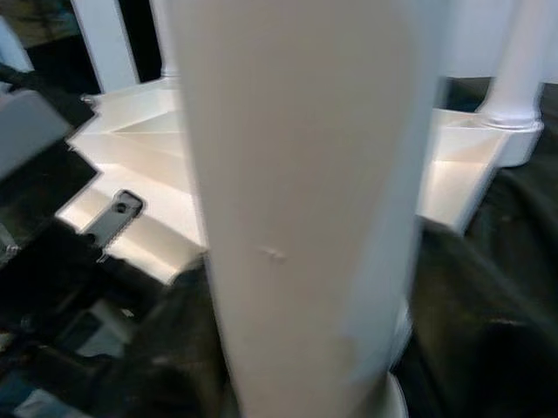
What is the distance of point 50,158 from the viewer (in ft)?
0.313

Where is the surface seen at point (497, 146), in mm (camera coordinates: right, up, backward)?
(189, 51, -305)

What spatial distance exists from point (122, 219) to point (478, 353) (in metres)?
0.134

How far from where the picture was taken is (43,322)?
114mm

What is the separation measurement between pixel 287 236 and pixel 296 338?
0.018m

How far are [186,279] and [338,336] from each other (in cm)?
3.0

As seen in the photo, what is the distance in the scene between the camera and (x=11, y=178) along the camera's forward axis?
88 millimetres

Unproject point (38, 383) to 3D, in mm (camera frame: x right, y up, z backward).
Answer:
(-82, -61, -120)

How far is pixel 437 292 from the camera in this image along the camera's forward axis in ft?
0.203

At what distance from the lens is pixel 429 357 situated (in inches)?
2.47

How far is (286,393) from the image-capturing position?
2.46 inches

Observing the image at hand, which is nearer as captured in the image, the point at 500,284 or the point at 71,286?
the point at 500,284

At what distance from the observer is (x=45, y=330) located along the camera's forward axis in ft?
0.394

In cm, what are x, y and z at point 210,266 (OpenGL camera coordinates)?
(-1.2, -1.1, -6.1)

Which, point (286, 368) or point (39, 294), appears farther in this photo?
point (39, 294)

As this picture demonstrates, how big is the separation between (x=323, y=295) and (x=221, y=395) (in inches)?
0.97

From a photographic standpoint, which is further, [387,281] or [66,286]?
[66,286]

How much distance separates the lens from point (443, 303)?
60 millimetres

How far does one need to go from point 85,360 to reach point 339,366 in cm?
10.7

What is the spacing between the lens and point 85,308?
14.7 cm
